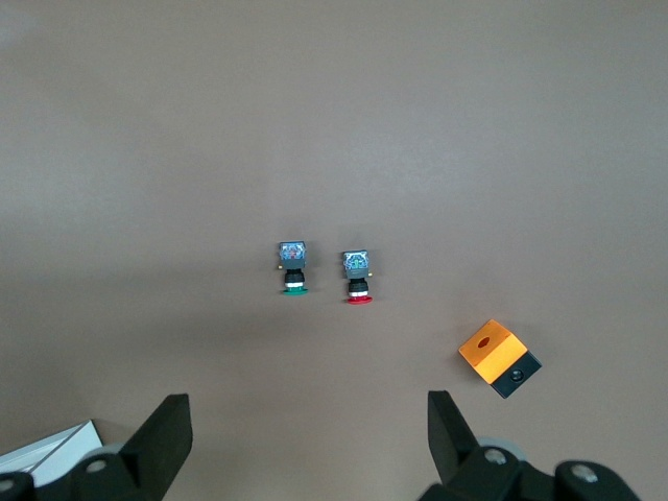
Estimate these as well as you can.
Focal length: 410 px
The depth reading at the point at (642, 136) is 581 mm.
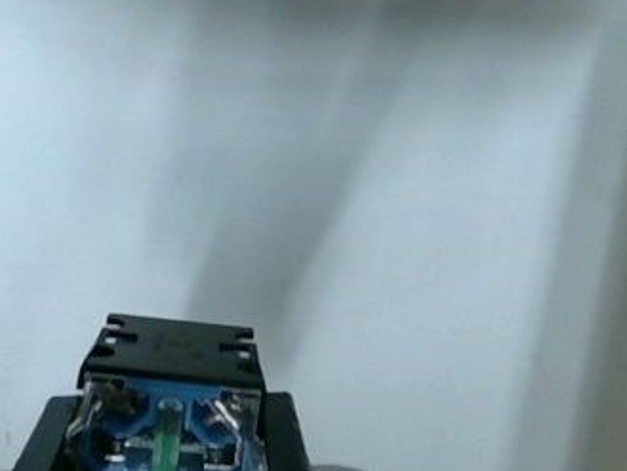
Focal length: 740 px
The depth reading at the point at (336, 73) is 203 mm.
